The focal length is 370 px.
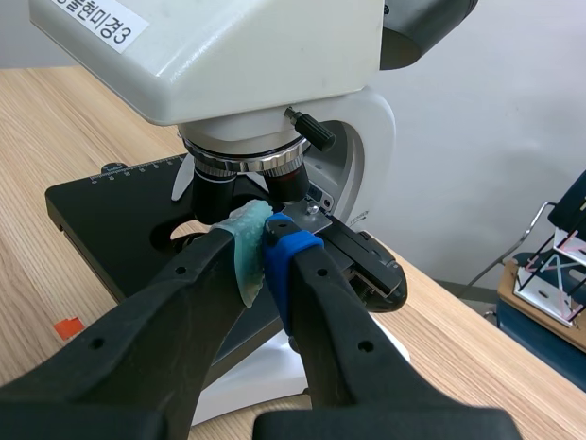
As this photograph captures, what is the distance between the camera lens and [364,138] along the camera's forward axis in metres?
0.214

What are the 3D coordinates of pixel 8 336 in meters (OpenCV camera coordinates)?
(-0.244, 0.100, 0.317)

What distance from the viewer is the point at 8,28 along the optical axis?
85.1 cm

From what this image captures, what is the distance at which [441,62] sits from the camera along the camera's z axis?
102.0 centimetres

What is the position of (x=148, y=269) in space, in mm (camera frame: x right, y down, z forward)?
(-70, 24, 179)

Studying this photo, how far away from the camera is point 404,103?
112.6 centimetres

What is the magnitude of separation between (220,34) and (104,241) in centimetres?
12.4

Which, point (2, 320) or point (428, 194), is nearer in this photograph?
point (2, 320)

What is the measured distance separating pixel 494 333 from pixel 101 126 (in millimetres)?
654

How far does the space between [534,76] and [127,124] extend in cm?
104.3

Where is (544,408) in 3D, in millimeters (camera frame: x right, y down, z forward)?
(278, 208, 399)

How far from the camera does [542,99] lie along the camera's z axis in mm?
1030

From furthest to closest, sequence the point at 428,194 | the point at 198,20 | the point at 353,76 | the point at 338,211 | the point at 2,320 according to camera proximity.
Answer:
the point at 428,194, the point at 2,320, the point at 338,211, the point at 353,76, the point at 198,20

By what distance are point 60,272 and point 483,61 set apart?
43.04 inches

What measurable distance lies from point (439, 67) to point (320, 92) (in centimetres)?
103.5

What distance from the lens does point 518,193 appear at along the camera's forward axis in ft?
3.993

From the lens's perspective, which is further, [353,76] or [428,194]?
[428,194]

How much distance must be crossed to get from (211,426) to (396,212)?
3.869ft

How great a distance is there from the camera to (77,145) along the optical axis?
1.782 feet

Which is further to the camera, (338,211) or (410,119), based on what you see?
(410,119)

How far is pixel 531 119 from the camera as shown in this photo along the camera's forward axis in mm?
1069

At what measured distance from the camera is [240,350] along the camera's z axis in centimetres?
16.5

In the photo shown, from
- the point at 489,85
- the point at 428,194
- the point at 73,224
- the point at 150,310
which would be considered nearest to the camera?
the point at 150,310
